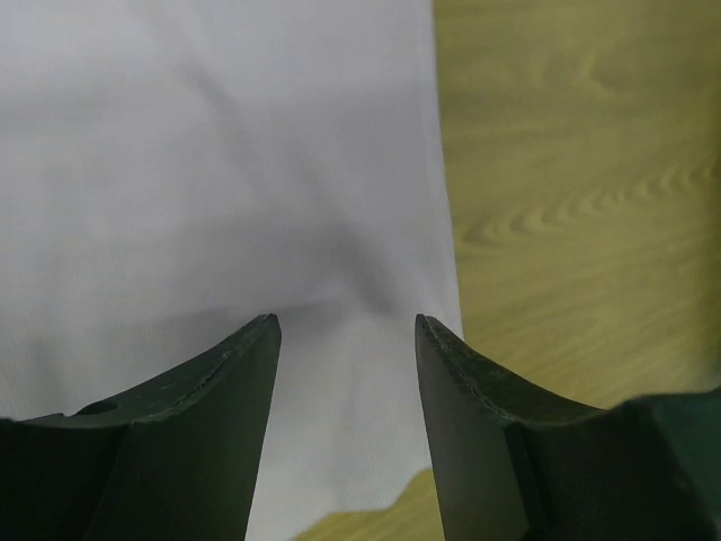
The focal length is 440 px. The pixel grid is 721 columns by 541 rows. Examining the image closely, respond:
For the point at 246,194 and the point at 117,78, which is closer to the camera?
the point at 117,78

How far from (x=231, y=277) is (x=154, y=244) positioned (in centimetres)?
3.0

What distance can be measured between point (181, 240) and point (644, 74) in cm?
25.1

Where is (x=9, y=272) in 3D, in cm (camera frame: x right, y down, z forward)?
(-10.8, -0.1, 13.2)

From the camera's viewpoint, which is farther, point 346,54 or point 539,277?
point 539,277

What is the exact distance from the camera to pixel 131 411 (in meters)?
0.072

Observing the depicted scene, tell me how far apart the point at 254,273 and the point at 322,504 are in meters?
0.123

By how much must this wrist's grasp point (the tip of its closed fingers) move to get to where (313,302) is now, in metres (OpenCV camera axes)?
(-0.015, -0.006, 0.035)

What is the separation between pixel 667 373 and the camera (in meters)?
0.326

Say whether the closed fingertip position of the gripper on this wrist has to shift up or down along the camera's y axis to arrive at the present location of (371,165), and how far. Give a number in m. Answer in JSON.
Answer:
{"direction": "up", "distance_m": 0.062}

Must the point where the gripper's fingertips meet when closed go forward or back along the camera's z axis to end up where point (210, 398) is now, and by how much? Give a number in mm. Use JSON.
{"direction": "back", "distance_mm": 62}

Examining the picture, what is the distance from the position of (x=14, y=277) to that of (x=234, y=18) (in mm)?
107

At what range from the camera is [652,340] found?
0.306m

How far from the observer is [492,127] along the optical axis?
0.202 m

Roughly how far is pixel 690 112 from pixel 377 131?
211 mm

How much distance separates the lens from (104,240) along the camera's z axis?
0.460 ft

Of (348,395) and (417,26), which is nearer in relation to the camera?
(417,26)

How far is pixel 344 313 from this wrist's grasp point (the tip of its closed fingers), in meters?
0.043

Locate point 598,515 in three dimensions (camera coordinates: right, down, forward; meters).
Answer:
(0.024, 0.024, 0.044)

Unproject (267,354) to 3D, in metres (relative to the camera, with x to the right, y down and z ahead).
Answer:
(-0.030, 0.024, 0.138)

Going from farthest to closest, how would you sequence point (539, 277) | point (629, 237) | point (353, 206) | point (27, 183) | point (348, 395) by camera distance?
point (629, 237), point (539, 277), point (348, 395), point (353, 206), point (27, 183)

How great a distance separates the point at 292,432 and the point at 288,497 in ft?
0.115

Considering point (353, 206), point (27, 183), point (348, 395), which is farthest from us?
point (348, 395)

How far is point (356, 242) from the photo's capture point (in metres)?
0.186

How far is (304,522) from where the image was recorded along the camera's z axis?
8.36 inches

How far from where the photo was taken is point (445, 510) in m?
0.108

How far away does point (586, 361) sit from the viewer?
0.911ft
